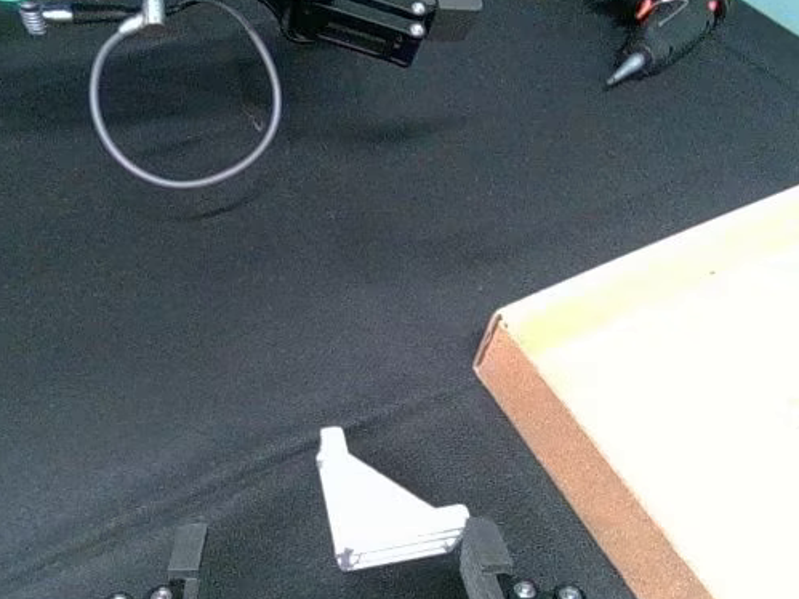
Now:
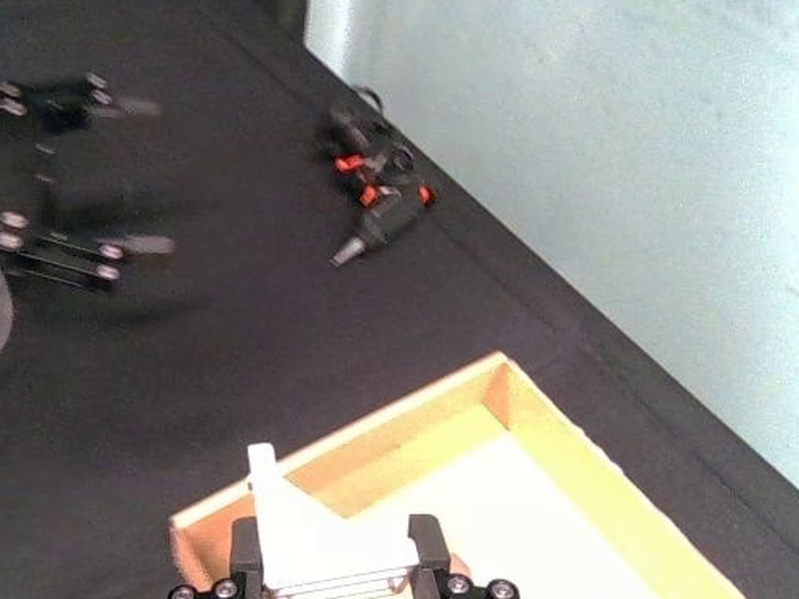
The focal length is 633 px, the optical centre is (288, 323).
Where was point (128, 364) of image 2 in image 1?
[390, 179]
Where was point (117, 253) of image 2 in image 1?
[423, 9]
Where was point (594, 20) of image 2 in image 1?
out of view
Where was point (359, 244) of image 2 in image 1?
[640, 60]
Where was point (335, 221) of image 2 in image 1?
[601, 43]
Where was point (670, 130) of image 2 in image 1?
out of view
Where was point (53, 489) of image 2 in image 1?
[329, 294]
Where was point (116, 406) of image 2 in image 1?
[382, 218]
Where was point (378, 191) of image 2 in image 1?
[658, 1]
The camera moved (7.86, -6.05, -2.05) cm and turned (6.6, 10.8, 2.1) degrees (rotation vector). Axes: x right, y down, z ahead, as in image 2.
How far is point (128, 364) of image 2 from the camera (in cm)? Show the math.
In image 1: (390, 179)
Lens distortion: small
Corrected for the turn = (390, 179) rotated by (-6.6, -10.8, -2.1) degrees = (265, 254)
Parallax in x = 265 - 128 = 137 px
Pixels from centre = 265 - 288 = -23 px
Depth = (focal length * move right - pixels from centre * move ahead) / parallax = (633 * 7.86 - (-23) * (-2.05)) / 137 = (4975.38 - 47.15) / 137 = 4928.23 / 137 = 36.0 cm
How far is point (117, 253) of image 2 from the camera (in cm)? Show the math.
In image 1: (423, 9)
Lens distortion: small
Corrected for the turn = (423, 9) rotated by (-6.6, -10.8, -2.1) degrees = (289, 98)
Parallax in x = 289 - 117 = 172 px
Pixels from centre = 289 - 288 = 1 px
Depth = (focal length * move right - pixels from centre * move ahead) / parallax = (633 * 7.86 - 1 * (-2.05)) / 172 = (4975.38 - (-2.05)) / 172 = 4977.43 / 172 = 28.9 cm
